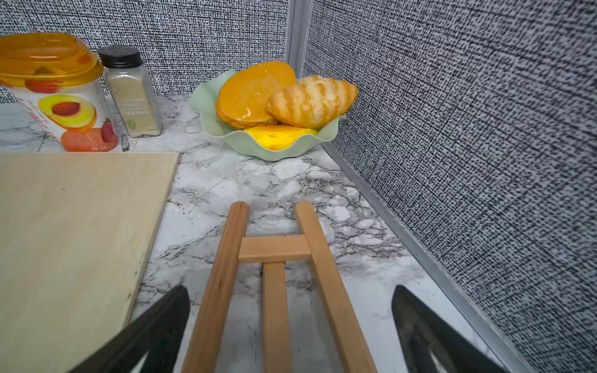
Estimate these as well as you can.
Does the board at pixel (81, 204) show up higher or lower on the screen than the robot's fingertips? higher
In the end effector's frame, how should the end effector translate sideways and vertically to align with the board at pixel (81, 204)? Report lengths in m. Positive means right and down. [-0.230, 0.035]
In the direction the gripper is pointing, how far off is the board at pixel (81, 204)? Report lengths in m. 0.129
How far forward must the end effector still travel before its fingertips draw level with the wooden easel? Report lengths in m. 0.081
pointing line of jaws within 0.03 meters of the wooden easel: nope
